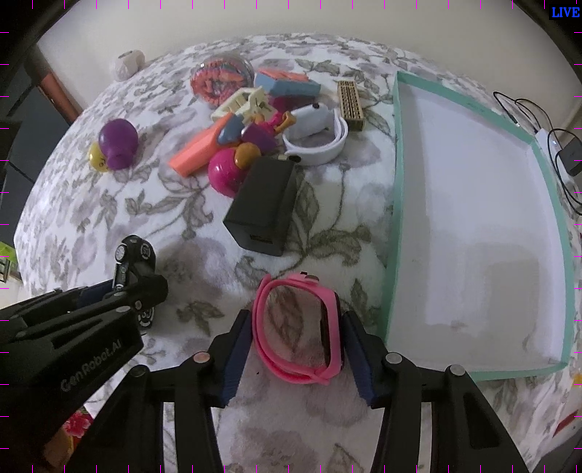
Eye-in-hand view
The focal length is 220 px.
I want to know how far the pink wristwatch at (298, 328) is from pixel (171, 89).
Just about 40.8 centimeters.

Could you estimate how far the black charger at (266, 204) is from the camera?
12.0 centimeters, roughly.

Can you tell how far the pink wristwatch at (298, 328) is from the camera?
That's 13.5 centimeters.

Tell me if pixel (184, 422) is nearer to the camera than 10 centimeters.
Yes

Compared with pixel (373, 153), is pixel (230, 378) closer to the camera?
Yes

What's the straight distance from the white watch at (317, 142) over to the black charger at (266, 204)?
Roughly 10.2 centimeters.

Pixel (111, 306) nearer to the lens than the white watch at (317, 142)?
Yes

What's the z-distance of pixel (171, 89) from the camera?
Roughly 25.6 centimeters.

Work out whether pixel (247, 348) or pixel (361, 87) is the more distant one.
Pixel (361, 87).

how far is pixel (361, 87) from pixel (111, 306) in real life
Around 31.1 centimeters.

